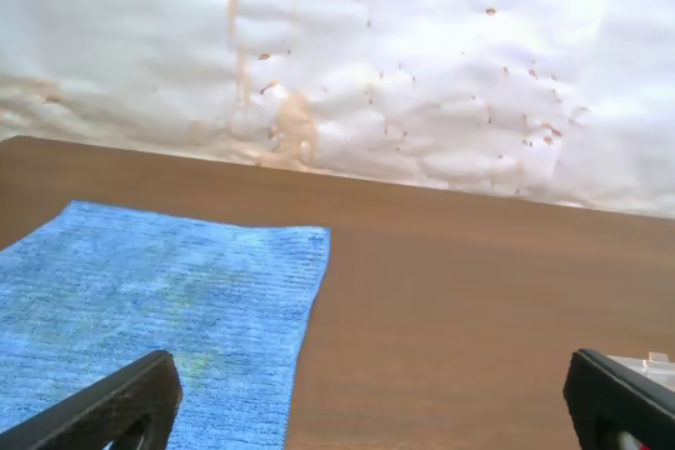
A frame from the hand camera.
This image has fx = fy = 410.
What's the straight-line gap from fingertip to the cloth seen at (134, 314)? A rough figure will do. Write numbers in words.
Thirty centimetres
